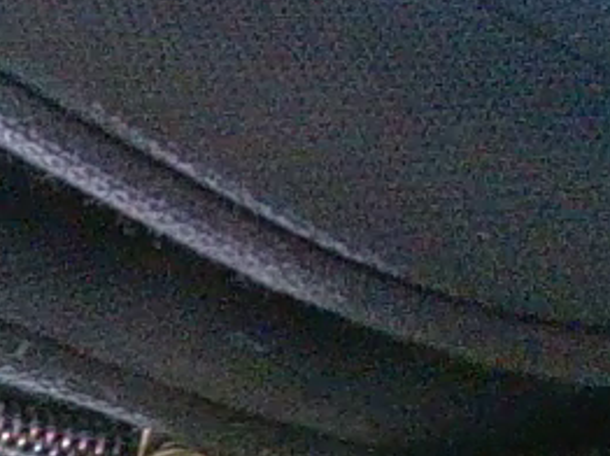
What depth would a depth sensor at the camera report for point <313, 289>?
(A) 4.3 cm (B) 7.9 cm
B
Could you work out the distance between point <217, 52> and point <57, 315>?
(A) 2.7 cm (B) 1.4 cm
A
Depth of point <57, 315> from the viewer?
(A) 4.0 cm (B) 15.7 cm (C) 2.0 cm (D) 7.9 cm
D
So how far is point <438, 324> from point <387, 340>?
0.8 cm
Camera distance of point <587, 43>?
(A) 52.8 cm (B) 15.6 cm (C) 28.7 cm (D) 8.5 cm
D
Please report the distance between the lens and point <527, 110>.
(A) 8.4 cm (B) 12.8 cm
A
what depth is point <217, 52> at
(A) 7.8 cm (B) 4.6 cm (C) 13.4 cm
A
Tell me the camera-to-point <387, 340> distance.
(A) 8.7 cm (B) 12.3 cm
A
